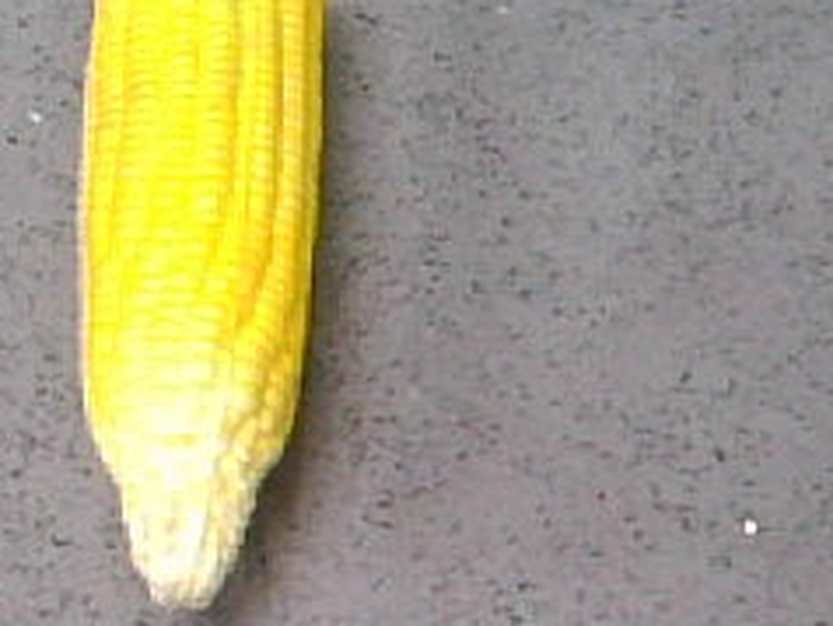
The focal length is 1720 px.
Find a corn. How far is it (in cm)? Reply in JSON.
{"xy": [204, 211], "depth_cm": 33.0}
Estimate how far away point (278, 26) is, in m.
0.366
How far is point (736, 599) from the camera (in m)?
0.330
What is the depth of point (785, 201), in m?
0.391
